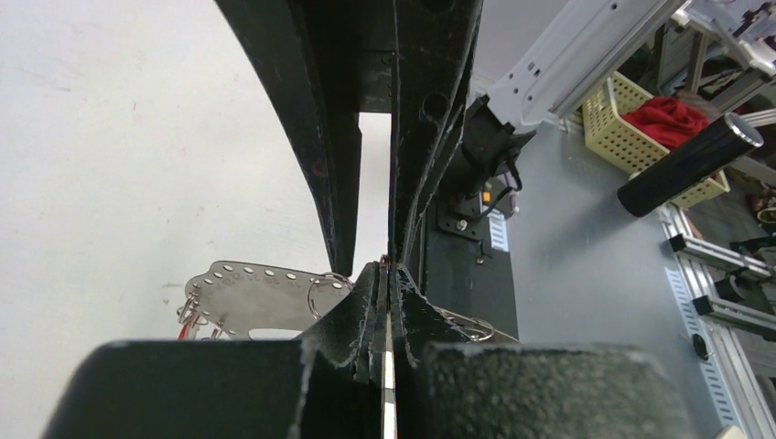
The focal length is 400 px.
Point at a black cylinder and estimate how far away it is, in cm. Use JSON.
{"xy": [728, 137], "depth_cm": 59.5}
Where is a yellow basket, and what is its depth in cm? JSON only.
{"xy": [615, 139], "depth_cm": 76.8}
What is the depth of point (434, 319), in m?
0.09
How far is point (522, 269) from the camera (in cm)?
55.0
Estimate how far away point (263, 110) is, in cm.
52.1
